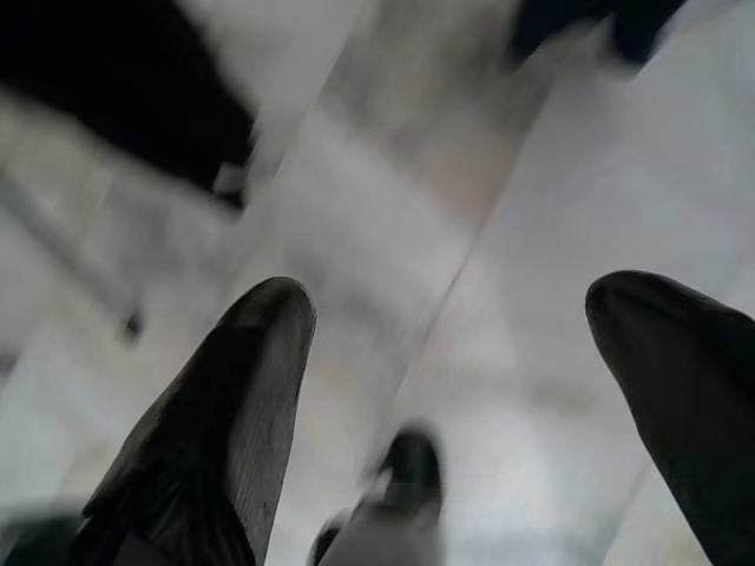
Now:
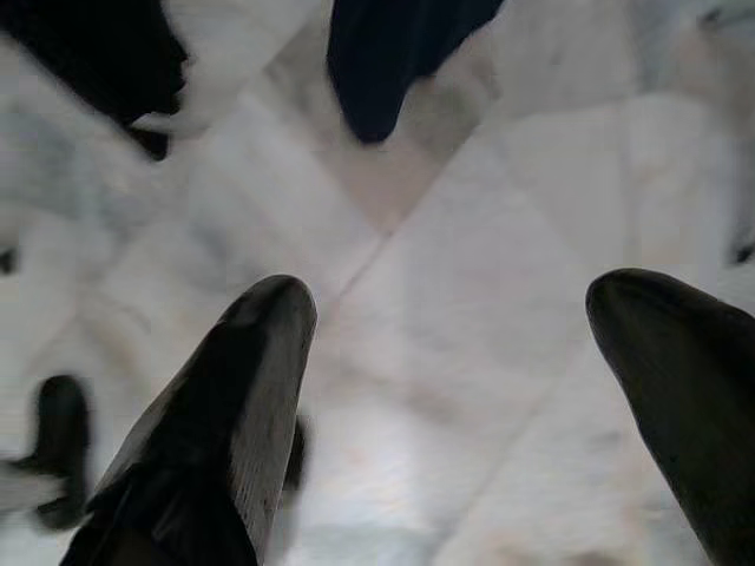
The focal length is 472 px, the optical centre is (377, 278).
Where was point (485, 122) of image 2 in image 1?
[559, 84]
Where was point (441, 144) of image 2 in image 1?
[516, 120]
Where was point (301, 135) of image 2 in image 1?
[370, 146]
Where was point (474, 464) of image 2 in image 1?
[622, 455]
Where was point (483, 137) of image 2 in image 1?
[560, 101]
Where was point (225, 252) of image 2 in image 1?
[320, 279]
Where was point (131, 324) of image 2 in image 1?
hidden
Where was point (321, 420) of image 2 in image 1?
[446, 430]
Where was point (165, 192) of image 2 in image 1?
[254, 233]
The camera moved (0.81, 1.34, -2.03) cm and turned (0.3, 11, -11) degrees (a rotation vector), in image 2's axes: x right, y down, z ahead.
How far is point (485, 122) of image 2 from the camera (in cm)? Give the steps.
In image 1: (559, 84)
Lens distortion: small
Without the rotation = (559, 84) rotated by (-0.3, -11, 11) degrees = (492, 126)
Disparity in x = 492 - 485 = 7 px, too small to triangulate
Estimated depth ≈ 76.4 cm
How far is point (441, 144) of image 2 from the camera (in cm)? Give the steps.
In image 1: (516, 120)
Lens distortion: small
Without the rotation = (516, 120) rotated by (-0.3, -11, 11) degrees = (448, 149)
Disparity in x = 448 - 441 = 7 px, too small to triangulate
Estimated depth ≈ 72.9 cm
